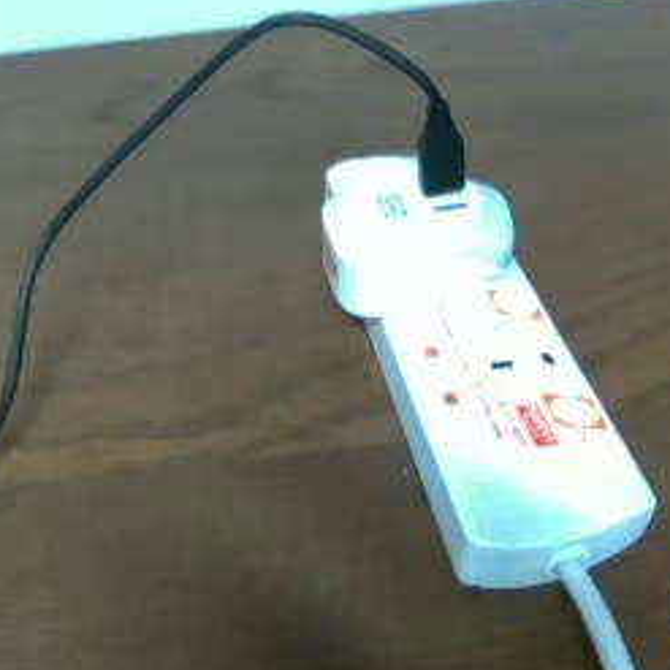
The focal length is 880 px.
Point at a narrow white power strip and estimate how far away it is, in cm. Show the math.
Position in the image: (538, 489)
Opposite edges: (432, 511), (609, 421)
Span in pixels = sqrt((609 - 432)**2 + (511 - 421)**2) = 199 px
Real span ~ 6.6 cm
Depth = focal length * real span / span in pixels = 880 * 6.6 / 199 = 29.2 cm
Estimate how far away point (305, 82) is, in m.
0.515
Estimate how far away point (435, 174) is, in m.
0.326
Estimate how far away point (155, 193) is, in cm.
44.0
